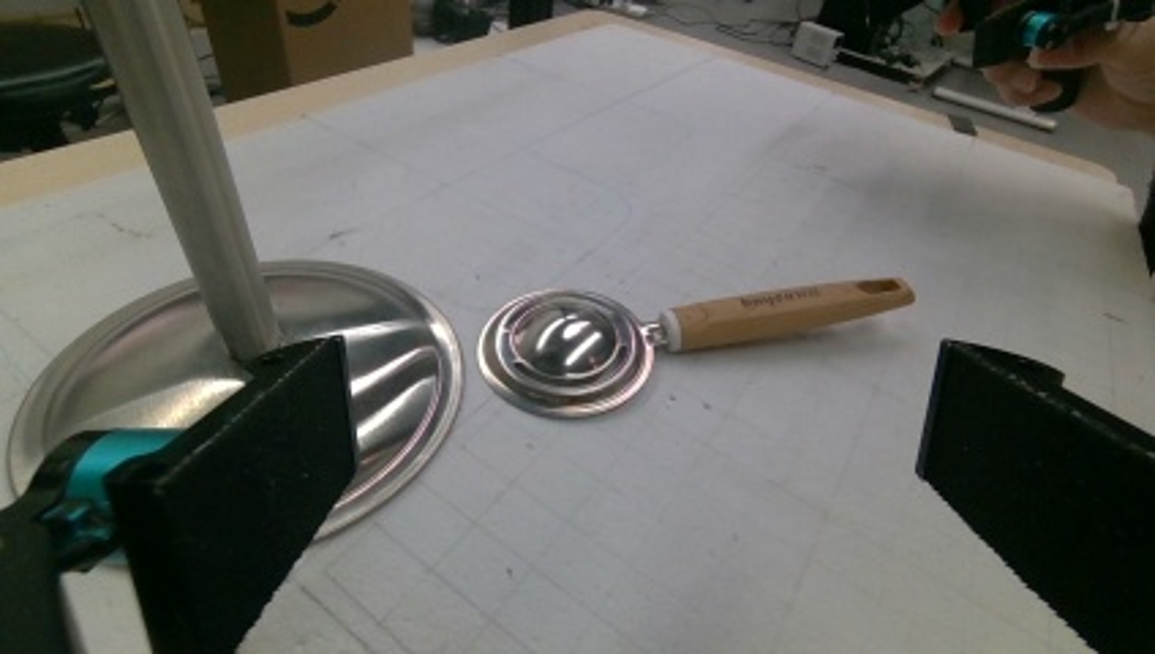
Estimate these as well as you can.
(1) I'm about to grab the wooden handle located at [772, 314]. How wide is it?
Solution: 2.0 cm
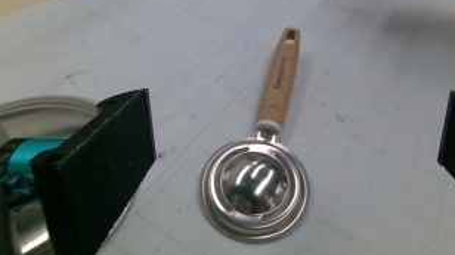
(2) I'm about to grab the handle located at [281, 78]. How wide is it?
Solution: 2.2 cm
